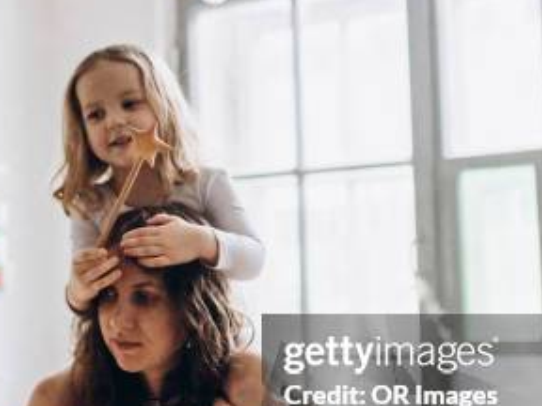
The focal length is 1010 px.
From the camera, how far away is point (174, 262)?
3.96 ft

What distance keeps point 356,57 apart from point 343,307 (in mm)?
723

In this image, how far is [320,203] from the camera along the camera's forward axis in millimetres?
2980

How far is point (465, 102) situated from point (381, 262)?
19.5 inches

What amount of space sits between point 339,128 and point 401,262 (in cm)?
44

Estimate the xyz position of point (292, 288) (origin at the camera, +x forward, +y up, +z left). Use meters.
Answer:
(2.97, -0.25, -0.06)

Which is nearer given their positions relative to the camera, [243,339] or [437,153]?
[243,339]

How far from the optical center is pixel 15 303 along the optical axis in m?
3.12

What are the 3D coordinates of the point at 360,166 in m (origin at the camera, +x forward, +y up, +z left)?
(2.92, 0.10, -0.25)

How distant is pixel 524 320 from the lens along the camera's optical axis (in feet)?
8.82

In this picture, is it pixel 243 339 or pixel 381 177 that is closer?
pixel 243 339

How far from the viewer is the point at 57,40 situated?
3.34 meters

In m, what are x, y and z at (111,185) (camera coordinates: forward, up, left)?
(1.61, 0.03, 0.26)

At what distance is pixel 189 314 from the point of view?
4.04 feet

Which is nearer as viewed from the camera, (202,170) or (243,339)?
(243,339)

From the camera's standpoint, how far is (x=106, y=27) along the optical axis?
325cm

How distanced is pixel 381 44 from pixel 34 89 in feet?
3.74

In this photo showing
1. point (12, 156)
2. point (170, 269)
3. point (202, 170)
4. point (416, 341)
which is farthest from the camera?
point (12, 156)

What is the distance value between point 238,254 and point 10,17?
6.91ft

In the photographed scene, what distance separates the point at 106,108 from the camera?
158 centimetres

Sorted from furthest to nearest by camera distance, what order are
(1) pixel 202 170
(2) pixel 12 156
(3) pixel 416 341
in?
(2) pixel 12 156 > (3) pixel 416 341 > (1) pixel 202 170

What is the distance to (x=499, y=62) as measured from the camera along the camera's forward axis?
9.21ft

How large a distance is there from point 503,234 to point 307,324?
0.61 metres
